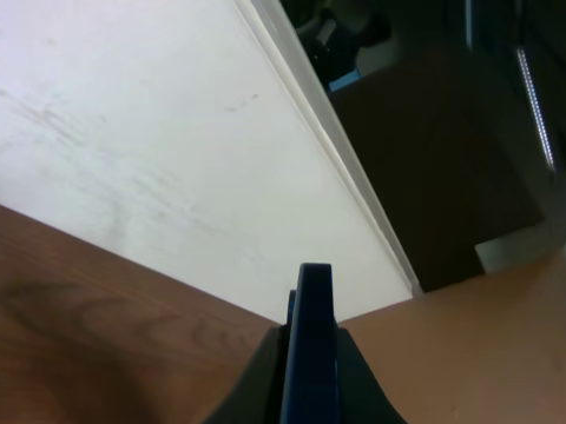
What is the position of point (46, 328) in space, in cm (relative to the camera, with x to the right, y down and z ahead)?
(-27.3, 13.5, 46.1)

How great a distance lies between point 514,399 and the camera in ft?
2.75

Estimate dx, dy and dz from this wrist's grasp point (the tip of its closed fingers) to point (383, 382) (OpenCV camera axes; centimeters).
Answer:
(26.3, 42.0, 90.4)

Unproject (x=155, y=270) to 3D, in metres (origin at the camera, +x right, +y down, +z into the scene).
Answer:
(-0.218, 0.100, 0.674)

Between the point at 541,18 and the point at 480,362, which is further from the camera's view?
the point at 480,362

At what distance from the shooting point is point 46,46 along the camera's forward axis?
0.32 m

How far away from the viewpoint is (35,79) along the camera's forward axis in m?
0.34

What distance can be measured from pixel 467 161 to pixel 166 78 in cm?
50.6

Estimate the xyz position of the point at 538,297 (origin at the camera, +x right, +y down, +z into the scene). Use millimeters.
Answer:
(633, 212, 898)

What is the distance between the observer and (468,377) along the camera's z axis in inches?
35.59

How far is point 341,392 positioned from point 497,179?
74.7 centimetres

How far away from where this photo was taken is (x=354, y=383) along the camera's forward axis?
2.57 inches

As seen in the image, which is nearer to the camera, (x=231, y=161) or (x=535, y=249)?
(x=231, y=161)

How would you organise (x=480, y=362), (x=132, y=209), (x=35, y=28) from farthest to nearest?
(x=480, y=362) > (x=132, y=209) > (x=35, y=28)

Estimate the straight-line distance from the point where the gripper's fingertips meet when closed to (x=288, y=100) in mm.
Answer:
332

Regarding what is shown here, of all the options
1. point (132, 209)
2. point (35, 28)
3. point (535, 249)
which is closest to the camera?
point (35, 28)

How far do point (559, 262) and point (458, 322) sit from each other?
294 millimetres

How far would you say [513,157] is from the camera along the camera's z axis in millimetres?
645

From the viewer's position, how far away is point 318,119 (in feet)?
1.41

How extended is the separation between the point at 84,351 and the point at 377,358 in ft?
2.55

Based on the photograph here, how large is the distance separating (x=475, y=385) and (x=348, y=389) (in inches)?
40.17

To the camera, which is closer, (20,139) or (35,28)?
(35,28)

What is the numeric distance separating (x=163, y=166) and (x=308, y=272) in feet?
1.28

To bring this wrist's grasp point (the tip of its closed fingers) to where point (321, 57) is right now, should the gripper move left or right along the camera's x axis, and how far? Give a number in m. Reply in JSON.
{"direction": "right", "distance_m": 0.037}

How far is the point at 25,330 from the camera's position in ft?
1.44

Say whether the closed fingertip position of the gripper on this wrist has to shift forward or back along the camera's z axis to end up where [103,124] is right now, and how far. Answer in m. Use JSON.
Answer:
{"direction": "forward", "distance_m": 0.295}

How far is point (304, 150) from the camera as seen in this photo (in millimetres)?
463
